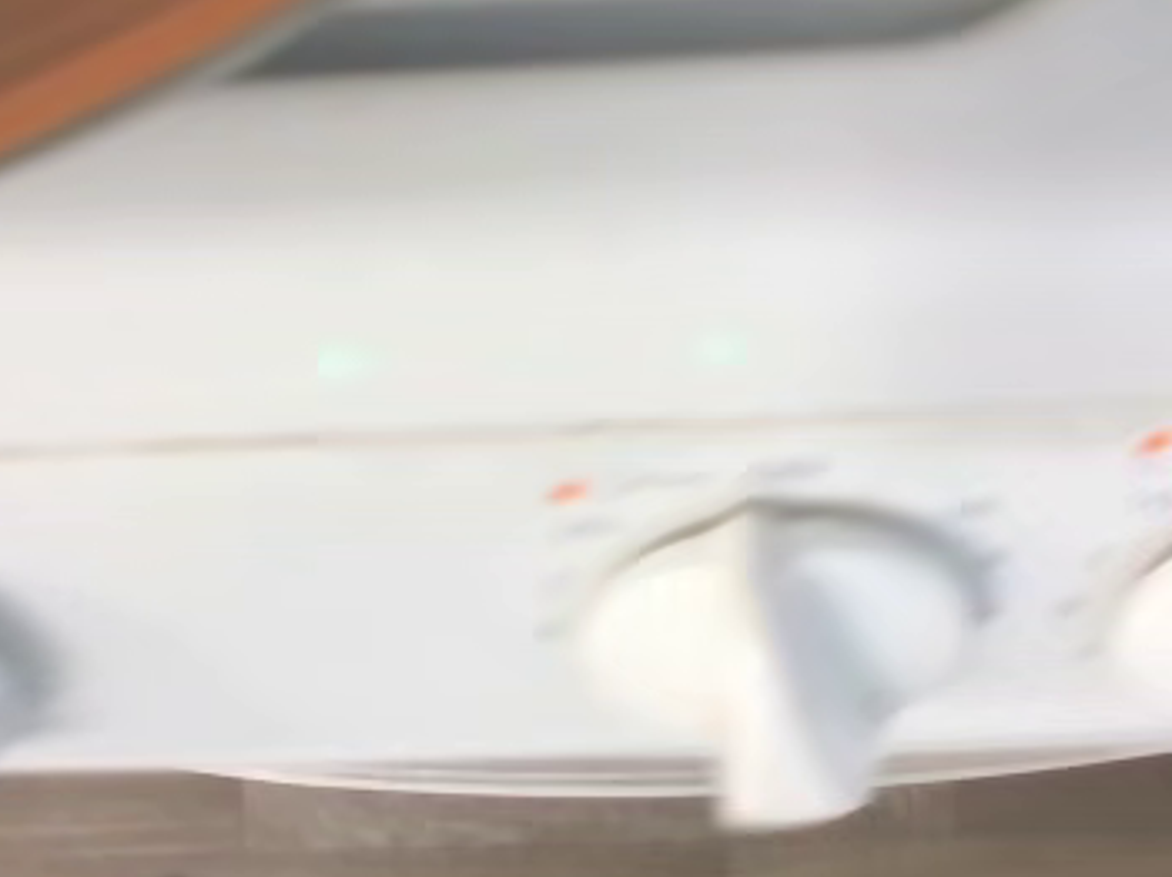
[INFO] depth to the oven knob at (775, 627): 23.9cm.
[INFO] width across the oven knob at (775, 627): 4.0cm.
